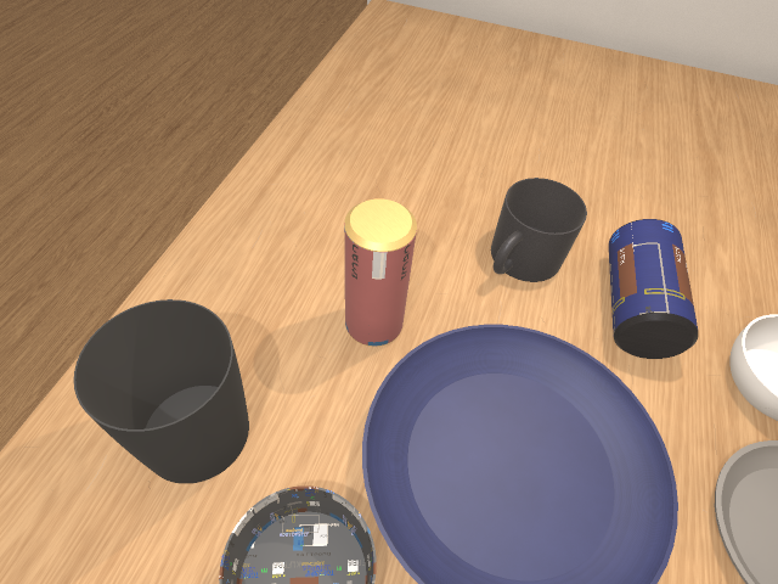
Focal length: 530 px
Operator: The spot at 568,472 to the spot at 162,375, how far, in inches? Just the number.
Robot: 12.8
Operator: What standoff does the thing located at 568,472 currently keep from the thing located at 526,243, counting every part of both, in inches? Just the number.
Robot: 2.3
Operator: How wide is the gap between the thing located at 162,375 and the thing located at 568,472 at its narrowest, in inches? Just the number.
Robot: 3.5
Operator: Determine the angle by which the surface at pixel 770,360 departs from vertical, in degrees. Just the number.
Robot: 90
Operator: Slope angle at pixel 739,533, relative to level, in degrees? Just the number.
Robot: 1
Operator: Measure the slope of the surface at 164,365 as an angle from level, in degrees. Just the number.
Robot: 86
